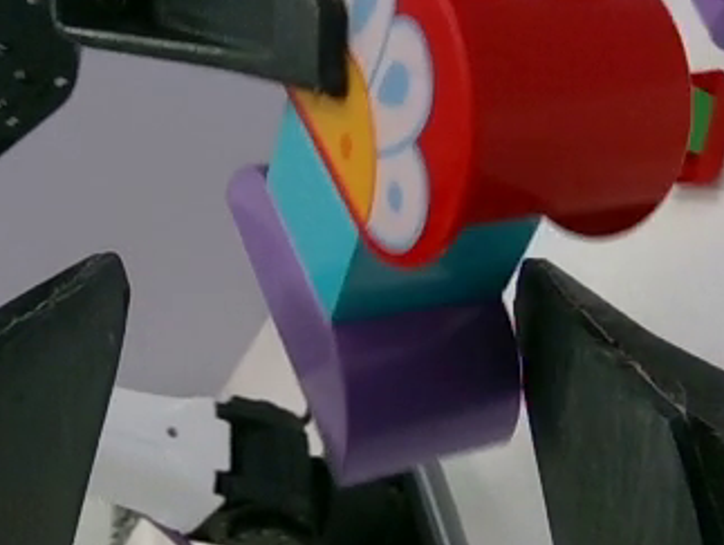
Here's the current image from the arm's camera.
extra camera distance the purple bottom brick at <424, 393> compared to the point at <548, 30> = 35 millimetres
d(the point at <548, 30>, the green-and-red brick at <709, 124>) = 389 millimetres
dist the point at <296, 503> to the purple bottom brick at <424, 393> = 437 millimetres
depth of the green-and-red brick at <709, 124> = 445 millimetres
